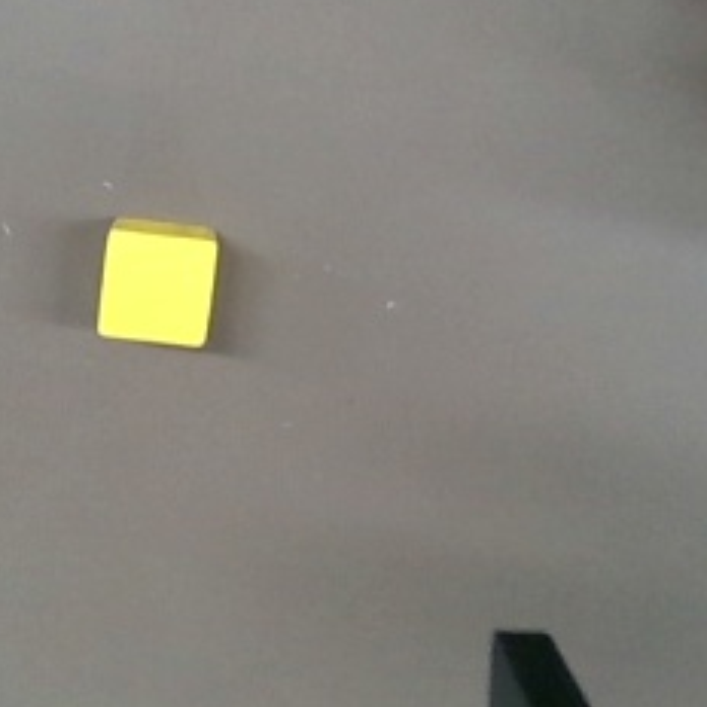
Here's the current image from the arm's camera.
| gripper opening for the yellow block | 0.048 metres |
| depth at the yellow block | 0.530 metres |
